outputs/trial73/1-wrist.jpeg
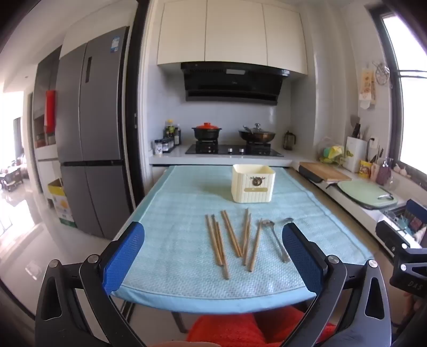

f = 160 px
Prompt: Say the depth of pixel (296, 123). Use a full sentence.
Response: Looking through the camera, pixel (296, 123) is about 139.1 cm away.

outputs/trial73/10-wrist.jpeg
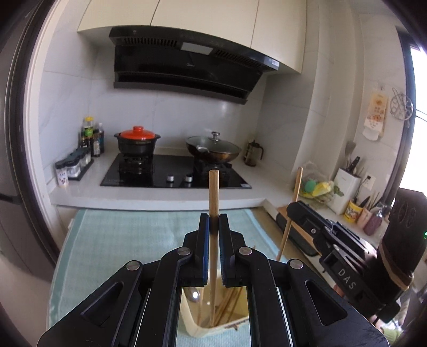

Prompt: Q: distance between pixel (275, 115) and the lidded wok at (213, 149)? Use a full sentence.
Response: Between pixel (275, 115) and the lidded wok at (213, 149), the distance is 56.7 cm.

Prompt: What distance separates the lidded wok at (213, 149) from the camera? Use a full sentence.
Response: Looking through the camera, the lidded wok at (213, 149) is about 81.1 cm away.

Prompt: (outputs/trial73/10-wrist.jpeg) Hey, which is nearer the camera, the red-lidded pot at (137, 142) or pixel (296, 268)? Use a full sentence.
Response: In the comparison between the red-lidded pot at (137, 142) and pixel (296, 268), the closer to the camera is pixel (296, 268).

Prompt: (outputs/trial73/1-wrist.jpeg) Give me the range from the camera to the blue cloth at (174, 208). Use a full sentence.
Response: The range from the camera to the blue cloth at (174, 208) is 60.3 cm.

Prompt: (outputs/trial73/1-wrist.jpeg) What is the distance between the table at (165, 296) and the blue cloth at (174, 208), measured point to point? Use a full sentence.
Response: From the table at (165, 296) to the blue cloth at (174, 208) it is 36.3 cm.

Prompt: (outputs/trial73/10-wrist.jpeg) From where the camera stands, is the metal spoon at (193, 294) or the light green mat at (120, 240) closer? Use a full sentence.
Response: Weighing the metal spoon at (193, 294) against the light green mat at (120, 240) for camera distance, the nearer is the metal spoon.

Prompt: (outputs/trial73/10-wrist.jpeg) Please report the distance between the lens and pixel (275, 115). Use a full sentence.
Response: The camera sees pixel (275, 115) at a depth of 103.1 cm.

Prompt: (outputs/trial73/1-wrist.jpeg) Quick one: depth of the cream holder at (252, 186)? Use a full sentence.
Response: The cream holder at (252, 186) has a depth from the camera of 62.4 cm.

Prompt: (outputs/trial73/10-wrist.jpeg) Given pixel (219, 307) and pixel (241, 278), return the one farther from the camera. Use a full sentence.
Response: Of pixel (219, 307) and pixel (241, 278), the one sitting further away is pixel (219, 307).

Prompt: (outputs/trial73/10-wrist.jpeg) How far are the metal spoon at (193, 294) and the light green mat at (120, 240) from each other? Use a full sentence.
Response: The distance from the metal spoon at (193, 294) to the light green mat at (120, 240) is 32.5 cm.

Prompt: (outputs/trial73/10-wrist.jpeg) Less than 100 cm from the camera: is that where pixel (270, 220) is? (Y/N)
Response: Y

